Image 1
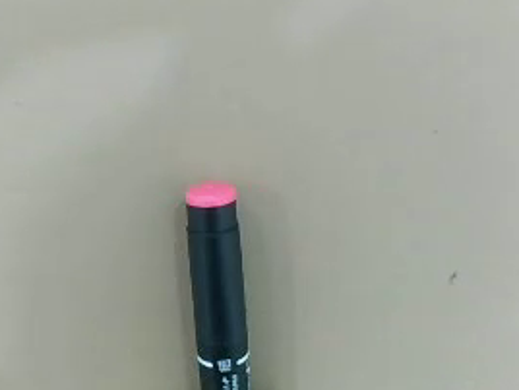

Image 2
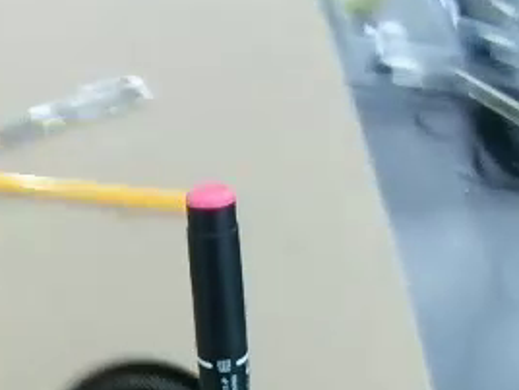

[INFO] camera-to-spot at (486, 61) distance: 2253 mm
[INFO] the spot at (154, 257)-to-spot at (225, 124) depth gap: 91 mm
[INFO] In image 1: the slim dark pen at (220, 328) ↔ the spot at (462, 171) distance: 56 mm
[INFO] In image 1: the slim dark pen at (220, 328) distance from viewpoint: 126 mm
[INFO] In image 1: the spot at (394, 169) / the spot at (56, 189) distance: 63 mm
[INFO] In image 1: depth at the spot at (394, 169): 132 mm
